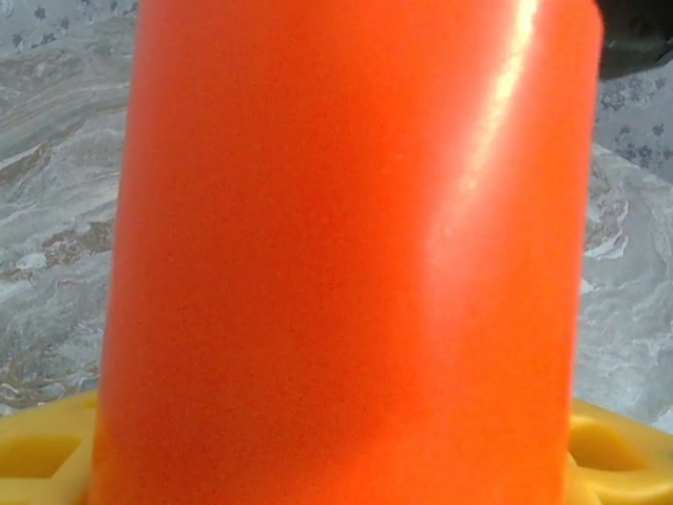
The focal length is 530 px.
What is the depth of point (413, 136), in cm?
4.5
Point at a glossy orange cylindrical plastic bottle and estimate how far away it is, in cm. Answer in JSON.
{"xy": [353, 231], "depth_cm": 4.5}
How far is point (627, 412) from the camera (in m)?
0.352
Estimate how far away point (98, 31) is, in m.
0.521
